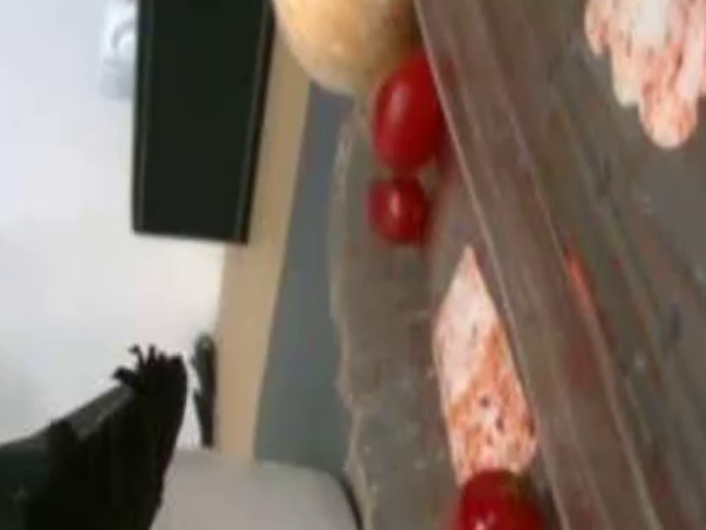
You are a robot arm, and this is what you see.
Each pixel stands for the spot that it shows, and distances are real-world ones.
**Point (529, 471) is how far from point (530, 483)?**
0.4 cm

**More than 11 cm between the camera and point (651, 422)? (yes/no)**
Yes

**Is it more than 36 cm from the camera to point (529, 471)? (yes/no)**
No

**At what distance from the camera does point (586, 119) appear?**
18.9 cm

**How far is point (586, 119) located from point (680, 490)?**
7.0 cm

**At what distance from the camera does point (279, 445) appear?**
55.8 cm

**the depth at point (276, 182)?**
63.1 cm

**Tell me how far into the scene point (680, 490) sits, measured from the camera.**
14.8 cm

